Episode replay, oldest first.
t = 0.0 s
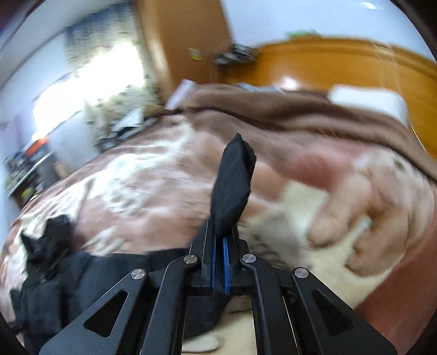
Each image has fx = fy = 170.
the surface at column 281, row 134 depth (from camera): 39.3 cm
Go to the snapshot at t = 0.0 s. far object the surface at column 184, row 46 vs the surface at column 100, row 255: the surface at column 184, row 46
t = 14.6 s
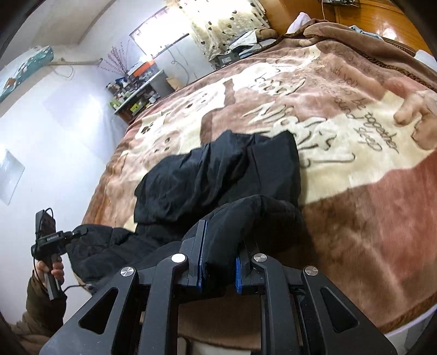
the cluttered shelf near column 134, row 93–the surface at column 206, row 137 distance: 166.8 cm
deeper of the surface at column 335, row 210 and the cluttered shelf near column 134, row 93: the cluttered shelf near column 134, row 93
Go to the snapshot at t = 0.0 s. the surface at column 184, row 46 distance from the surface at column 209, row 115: 77.0 cm
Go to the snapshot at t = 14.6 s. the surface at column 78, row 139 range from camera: 130.9 cm
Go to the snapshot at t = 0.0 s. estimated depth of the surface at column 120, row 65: 119.5 cm
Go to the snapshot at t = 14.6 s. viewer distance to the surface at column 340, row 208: 25.0 cm
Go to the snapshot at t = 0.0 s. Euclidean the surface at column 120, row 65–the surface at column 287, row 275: 196.4 cm
